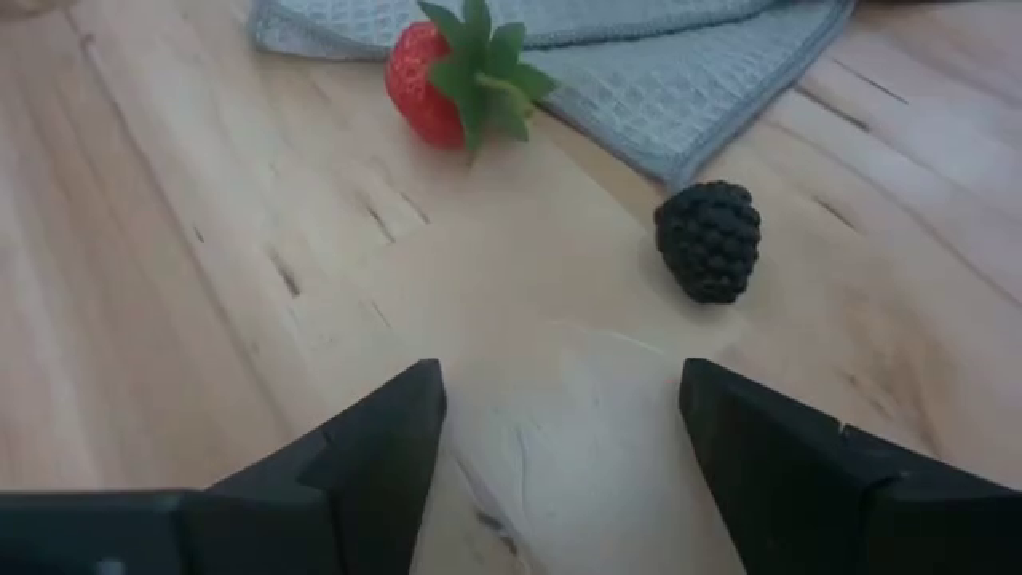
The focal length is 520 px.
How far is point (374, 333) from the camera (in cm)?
11.9
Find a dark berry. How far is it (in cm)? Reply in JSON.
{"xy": [711, 240], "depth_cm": 11.1}
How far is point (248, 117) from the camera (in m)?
0.155
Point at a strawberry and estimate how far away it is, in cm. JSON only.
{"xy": [451, 77], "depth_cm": 12.6}
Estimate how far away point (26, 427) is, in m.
0.108
